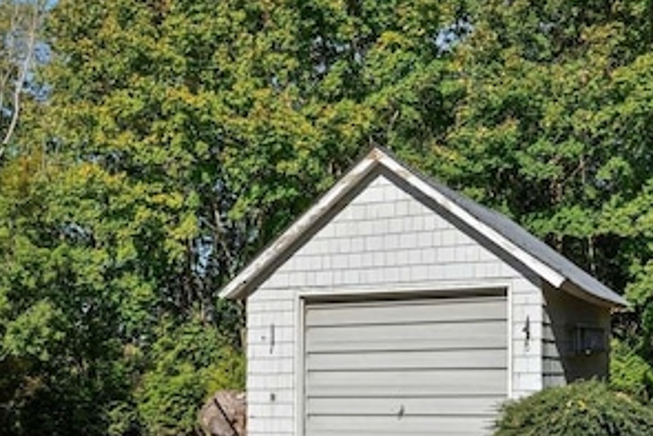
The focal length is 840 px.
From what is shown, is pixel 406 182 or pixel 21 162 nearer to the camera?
pixel 406 182

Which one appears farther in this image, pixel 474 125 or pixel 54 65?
pixel 54 65

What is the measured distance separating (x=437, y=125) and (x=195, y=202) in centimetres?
611

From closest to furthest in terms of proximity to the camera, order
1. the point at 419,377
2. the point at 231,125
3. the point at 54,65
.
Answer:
the point at 419,377
the point at 231,125
the point at 54,65

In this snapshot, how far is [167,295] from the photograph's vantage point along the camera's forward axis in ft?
68.8

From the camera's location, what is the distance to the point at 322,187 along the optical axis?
1919cm

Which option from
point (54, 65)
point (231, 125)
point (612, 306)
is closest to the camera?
point (612, 306)

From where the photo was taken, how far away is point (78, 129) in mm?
21701

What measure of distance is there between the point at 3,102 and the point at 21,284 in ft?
48.7

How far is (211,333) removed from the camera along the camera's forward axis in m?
19.0

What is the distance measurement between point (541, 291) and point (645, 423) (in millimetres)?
1967

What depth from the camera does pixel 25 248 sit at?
16.7 metres

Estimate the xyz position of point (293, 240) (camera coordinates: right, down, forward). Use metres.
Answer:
(-0.44, 0.30, 11.15)

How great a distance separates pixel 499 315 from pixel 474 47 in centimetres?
1195

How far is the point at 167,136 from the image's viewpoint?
19840 millimetres

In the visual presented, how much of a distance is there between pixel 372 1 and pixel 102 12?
8.57 metres

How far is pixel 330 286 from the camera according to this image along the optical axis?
10917mm

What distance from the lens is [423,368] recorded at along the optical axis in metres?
10.5

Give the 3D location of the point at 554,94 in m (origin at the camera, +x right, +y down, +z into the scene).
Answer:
(5.11, -2.75, 19.20)

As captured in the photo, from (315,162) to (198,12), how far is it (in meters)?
5.67

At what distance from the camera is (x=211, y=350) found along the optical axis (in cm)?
1875

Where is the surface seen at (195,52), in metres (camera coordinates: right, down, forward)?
(-3.19, -4.02, 21.15)

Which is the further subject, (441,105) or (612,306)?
(441,105)
